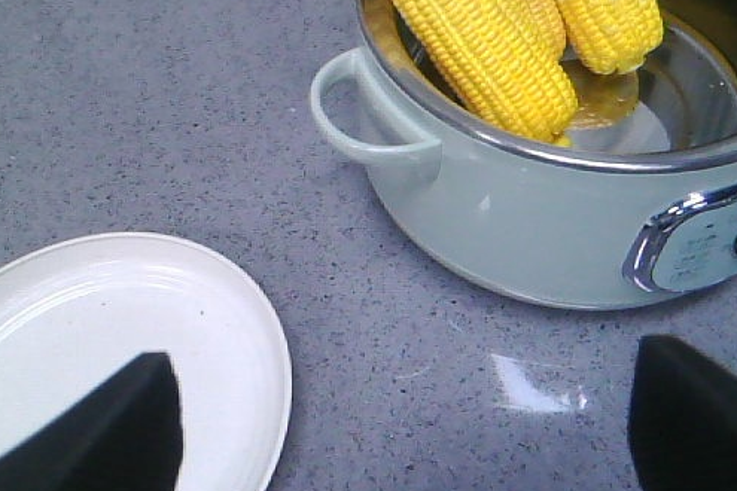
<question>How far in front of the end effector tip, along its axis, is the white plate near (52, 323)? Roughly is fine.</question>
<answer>25 centimeters</answer>
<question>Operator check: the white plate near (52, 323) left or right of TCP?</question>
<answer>Left</answer>
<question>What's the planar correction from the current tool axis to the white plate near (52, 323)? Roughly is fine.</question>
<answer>Left 18 centimeters, down 13 centimeters</answer>
